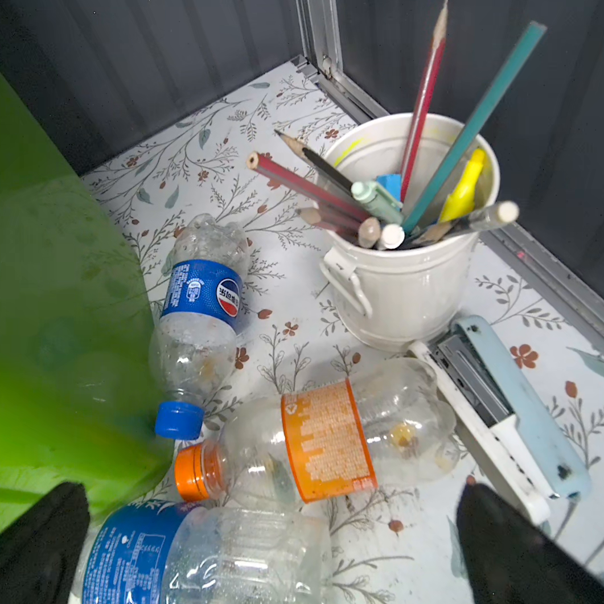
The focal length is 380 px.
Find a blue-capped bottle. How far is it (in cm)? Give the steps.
Location: (192, 349)
Endpoints: (176, 438), (216, 223)
Span in pixels = sqrt((216 - 176)**2 + (438 - 223)**2) = 219 px
True span ~ 15.5 cm
Distance = focal length * true span / span in pixels = 380 * 15.5 / 219 = 26.9 cm
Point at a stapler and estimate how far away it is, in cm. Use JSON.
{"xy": [526, 456], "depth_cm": 20.0}
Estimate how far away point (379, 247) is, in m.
0.186
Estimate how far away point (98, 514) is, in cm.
24.9
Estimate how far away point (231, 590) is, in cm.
17.9
